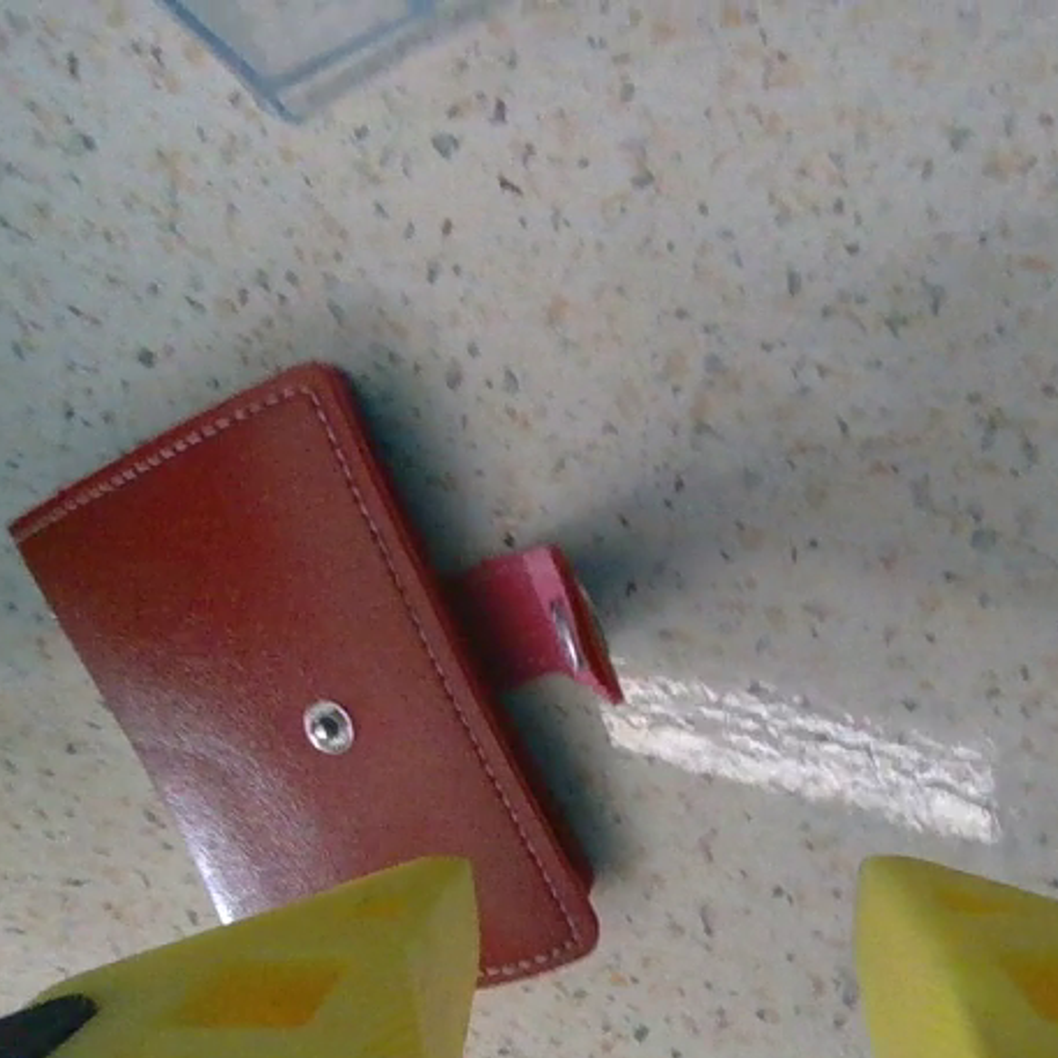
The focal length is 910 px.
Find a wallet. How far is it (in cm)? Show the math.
Position in the image: (302, 695)
Edge pixels: (211, 409), (526, 975)
Size in the image = √((526 − 211)² + (975 − 409)²) = 648 px
Real size ≈ 10.4 cm
Depth = focal length × real size / size in the image = 910 × 10.4 / 648 = 14.6 cm
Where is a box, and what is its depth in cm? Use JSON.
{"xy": [313, 42], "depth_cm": 13.8}
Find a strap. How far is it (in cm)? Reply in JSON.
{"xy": [533, 621], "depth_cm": 14.4}
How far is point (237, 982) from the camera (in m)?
0.07
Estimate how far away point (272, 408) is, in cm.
13.7
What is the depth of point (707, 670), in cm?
14.5
